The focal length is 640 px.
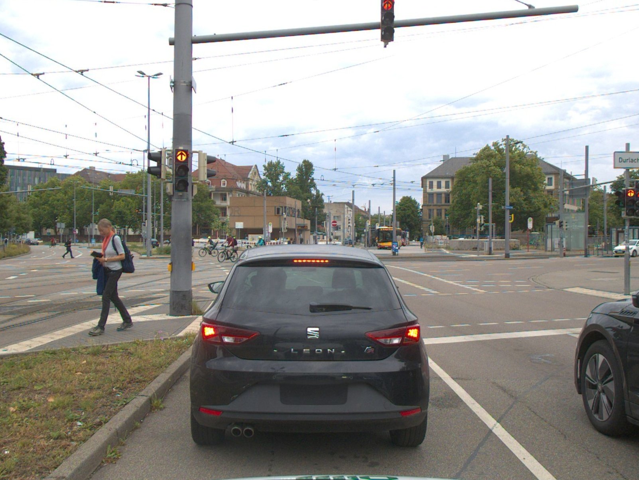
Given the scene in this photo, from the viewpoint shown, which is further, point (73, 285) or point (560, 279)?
point (560, 279)

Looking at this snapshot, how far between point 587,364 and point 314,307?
2.92m

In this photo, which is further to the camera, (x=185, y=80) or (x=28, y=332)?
(x=185, y=80)

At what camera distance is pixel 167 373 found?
6675 millimetres

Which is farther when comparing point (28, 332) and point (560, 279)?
point (560, 279)

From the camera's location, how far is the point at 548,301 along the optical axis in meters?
17.9

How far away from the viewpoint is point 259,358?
4158mm

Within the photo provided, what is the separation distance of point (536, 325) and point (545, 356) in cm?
369

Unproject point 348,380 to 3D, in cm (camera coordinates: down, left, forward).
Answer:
(85, -19, 412)

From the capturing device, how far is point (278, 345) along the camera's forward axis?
4184 mm

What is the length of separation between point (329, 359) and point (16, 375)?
4.35m

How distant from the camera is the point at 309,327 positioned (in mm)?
4161

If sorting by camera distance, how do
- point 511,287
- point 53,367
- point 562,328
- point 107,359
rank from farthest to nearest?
point 511,287 > point 562,328 > point 107,359 > point 53,367

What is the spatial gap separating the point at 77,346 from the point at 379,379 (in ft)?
18.8

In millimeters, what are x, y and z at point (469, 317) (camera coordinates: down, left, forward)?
(1543, -3170, 13661)

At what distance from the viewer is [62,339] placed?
9900 mm

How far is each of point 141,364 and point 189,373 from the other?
0.54 metres

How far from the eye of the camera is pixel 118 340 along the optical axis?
9678 millimetres

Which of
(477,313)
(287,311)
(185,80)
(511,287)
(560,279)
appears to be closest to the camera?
(287,311)

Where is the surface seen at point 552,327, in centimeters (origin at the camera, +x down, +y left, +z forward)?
(155, -433, 1204)

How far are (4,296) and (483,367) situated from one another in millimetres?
15152

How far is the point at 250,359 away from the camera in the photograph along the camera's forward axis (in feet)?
13.8

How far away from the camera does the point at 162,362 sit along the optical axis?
715cm
